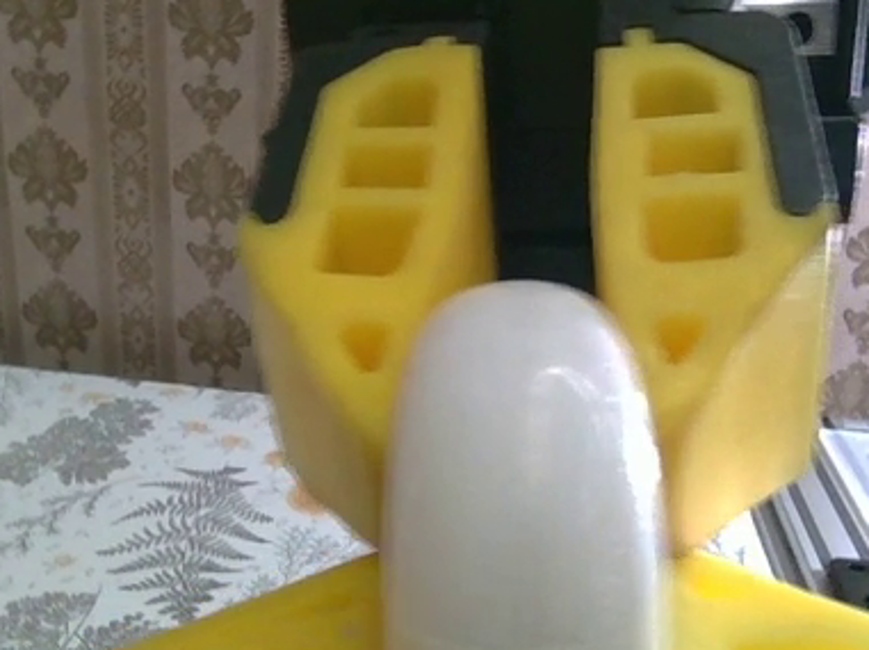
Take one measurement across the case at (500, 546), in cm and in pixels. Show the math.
Real size ~ 2.1 cm
Opposite edges: (384, 546), (667, 546)
Apparent size = 667 - 384 = 283 px
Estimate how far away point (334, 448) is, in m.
0.09
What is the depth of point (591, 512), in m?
0.06
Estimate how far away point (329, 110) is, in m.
0.12
